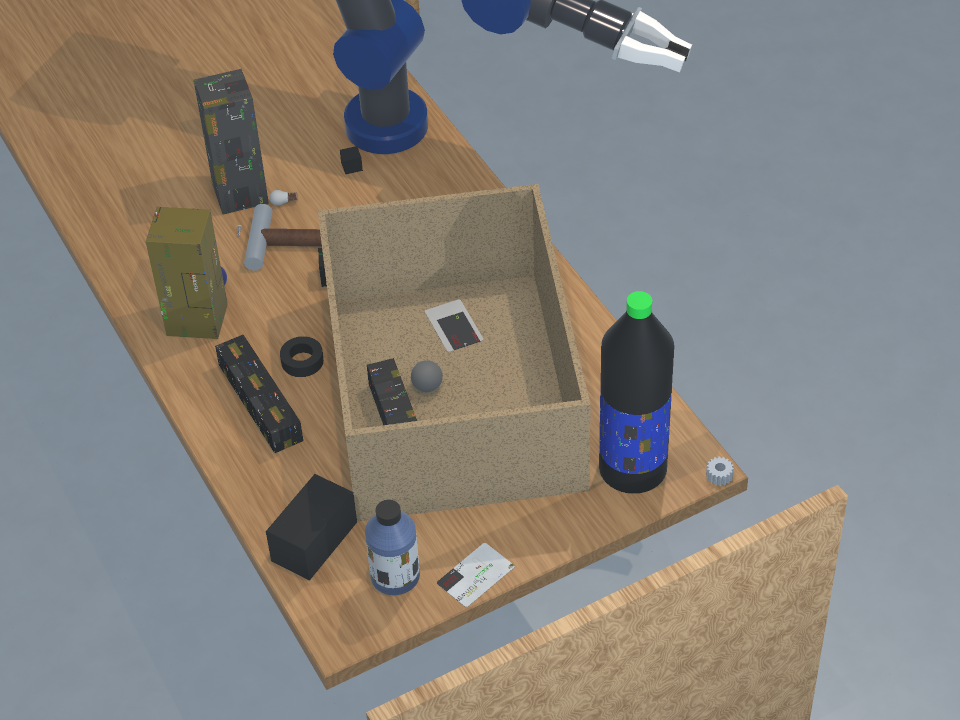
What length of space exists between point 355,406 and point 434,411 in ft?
0.349

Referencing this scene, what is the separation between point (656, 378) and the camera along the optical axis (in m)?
2.363

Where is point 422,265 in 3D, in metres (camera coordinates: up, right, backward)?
(0.131, -0.080, -2.737)

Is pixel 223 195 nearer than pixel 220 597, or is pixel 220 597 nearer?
pixel 223 195

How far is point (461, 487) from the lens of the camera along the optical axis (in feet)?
8.146

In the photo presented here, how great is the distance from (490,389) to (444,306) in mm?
168

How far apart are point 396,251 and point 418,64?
1.517m

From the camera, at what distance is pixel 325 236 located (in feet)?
8.567

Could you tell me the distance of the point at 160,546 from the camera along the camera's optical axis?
10.901 feet

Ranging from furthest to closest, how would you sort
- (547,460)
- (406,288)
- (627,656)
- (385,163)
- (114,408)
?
1. (114,408)
2. (385,163)
3. (406,288)
4. (547,460)
5. (627,656)

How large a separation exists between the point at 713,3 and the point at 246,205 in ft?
5.558

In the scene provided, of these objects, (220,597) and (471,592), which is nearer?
(471,592)

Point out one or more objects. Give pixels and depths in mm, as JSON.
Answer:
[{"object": "box", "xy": [311, 526], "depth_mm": 2422}, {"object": "bottle", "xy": [392, 549], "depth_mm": 2358}]

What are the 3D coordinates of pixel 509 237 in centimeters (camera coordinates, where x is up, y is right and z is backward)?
(16.9, 4.1, -272.1)

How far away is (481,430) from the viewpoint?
7.895 ft

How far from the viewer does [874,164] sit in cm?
389.7

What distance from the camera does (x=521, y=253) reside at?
2.747 meters

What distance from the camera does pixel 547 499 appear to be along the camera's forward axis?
2518 millimetres
